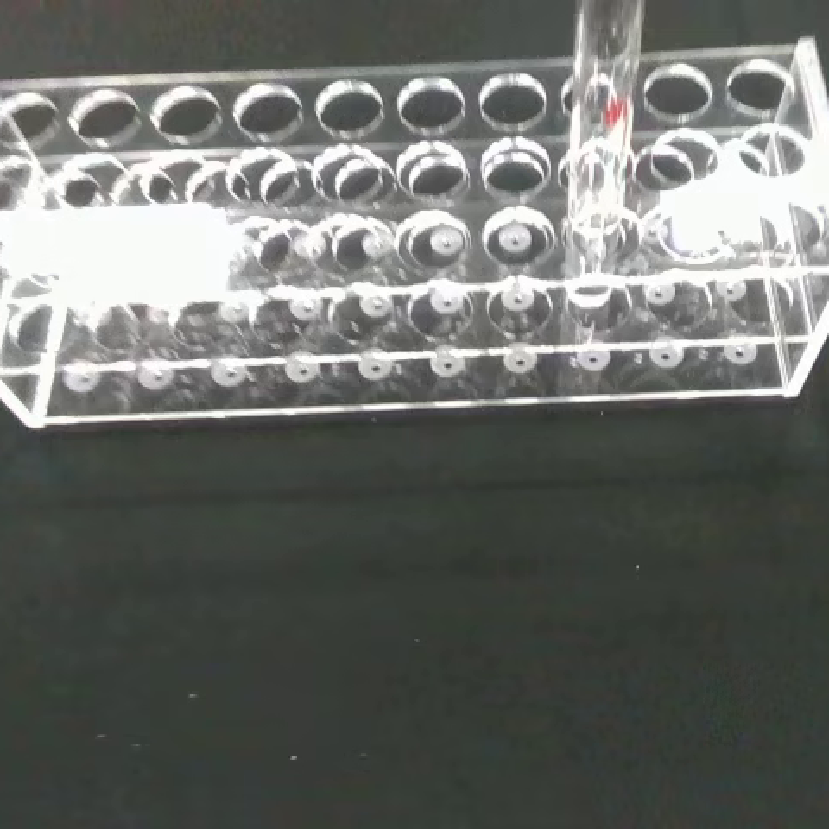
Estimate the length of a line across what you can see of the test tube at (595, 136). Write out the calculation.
True span ≈ 1.6 cm
Edge pixels: (570, 135), (630, 139)
Span in pixels = √((630 - 570)² + (139 - 135)²) = 60 px
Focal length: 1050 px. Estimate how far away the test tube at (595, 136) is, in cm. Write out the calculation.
Distance from the camera = focal length × true span / span in pixels = 1050 × 1.6 / 60 = 28.0 cm
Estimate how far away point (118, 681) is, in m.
0.304
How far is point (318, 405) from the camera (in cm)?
34.2
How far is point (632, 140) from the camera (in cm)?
30.3
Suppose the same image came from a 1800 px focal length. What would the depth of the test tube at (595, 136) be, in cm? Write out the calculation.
Distance from the camera = focal length × true span / span in pixels = 1800 × 1.6 / 60 = 48.0 cm
